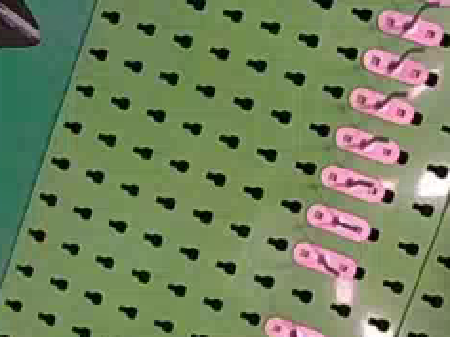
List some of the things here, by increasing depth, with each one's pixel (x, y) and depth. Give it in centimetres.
1. pink plastic tag: [395, 23]; 47.1 cm
2. pink plastic tag: [378, 61]; 47.1 cm
3. pink plastic tag: [367, 101]; 47.2 cm
4. pink plastic tag: [351, 139]; 47.4 cm
5. pink plastic tag: [346, 225]; 47.6 cm
6. pink plastic tag: [340, 179]; 47.6 cm
7. pink plastic tag: [309, 256]; 48.4 cm

